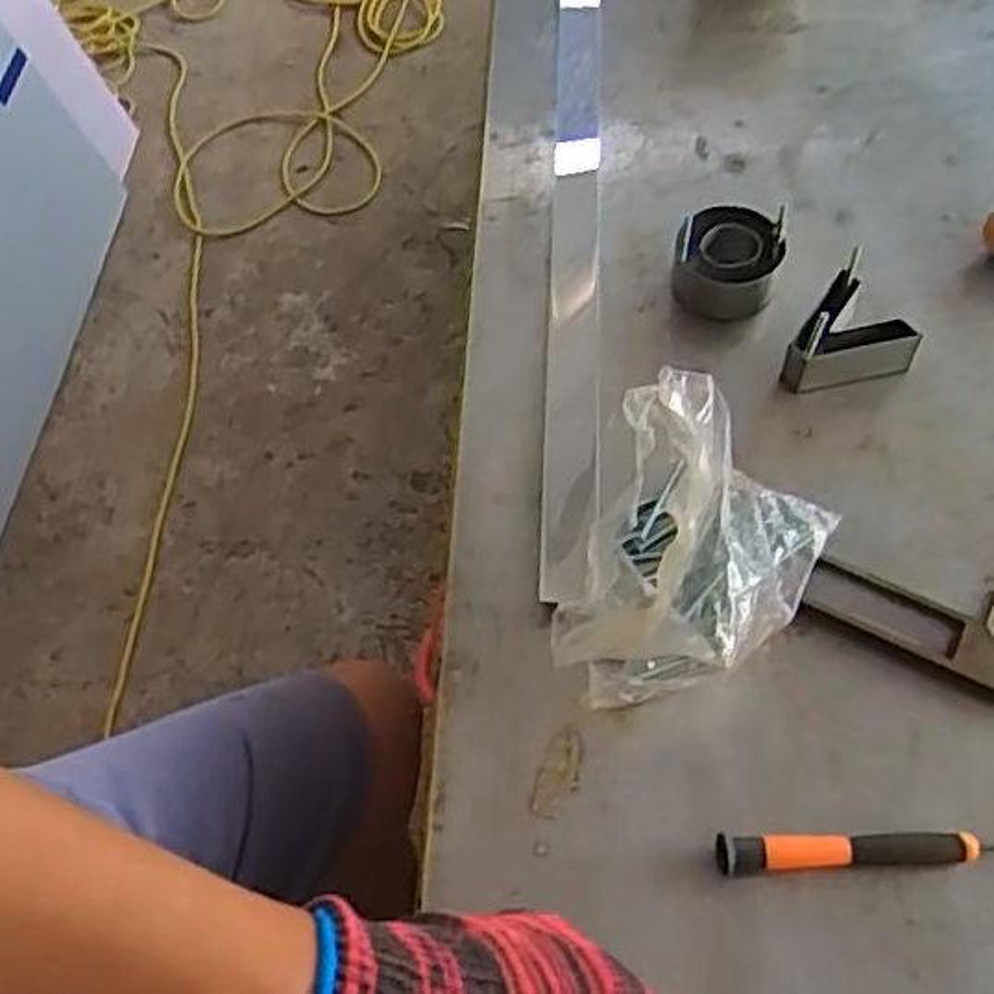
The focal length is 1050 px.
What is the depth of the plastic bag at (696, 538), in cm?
43.5
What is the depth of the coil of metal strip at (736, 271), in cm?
54.4
